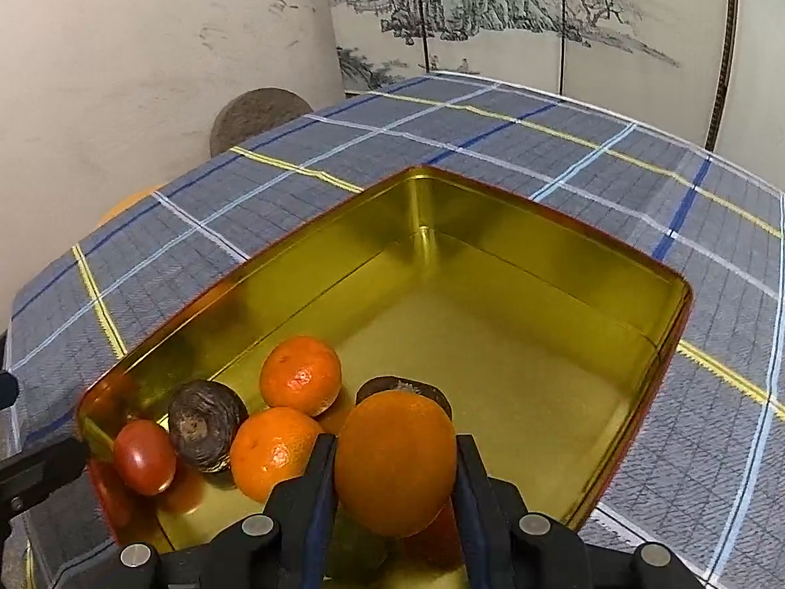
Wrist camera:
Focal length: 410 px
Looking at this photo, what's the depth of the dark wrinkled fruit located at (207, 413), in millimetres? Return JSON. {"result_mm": 162}
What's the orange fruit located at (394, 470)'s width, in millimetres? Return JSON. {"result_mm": 31}
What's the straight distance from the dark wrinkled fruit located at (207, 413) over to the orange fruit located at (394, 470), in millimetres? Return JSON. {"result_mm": 103}
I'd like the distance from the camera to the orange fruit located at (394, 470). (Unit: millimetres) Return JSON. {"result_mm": 96}
